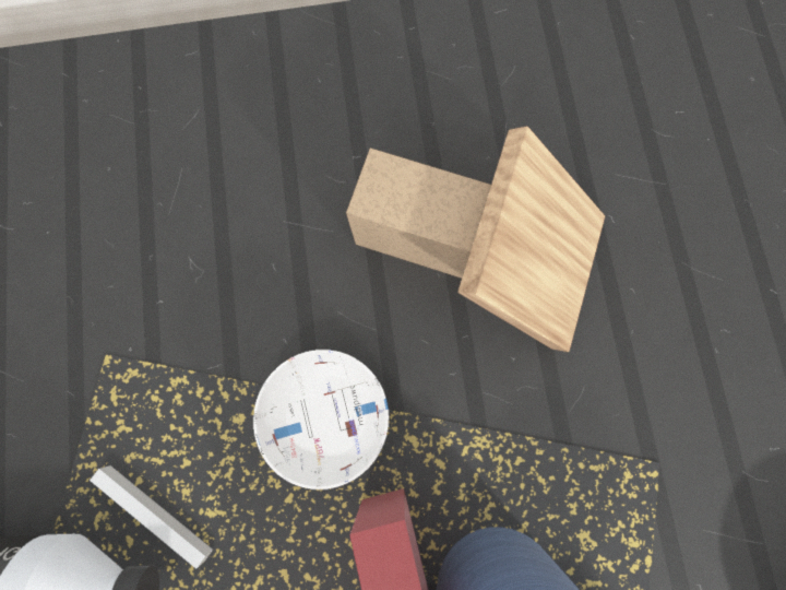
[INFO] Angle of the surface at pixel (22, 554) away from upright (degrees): 29
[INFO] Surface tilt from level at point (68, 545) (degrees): 83
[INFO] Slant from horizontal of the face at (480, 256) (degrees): 44
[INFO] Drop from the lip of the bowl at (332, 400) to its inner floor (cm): 2.1
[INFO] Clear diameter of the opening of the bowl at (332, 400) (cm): 7.9
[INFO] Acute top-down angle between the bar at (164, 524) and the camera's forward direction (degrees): 50
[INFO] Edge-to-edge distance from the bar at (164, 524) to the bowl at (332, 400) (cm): 6.9
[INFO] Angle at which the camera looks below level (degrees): 79
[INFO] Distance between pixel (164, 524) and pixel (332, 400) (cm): 12.6
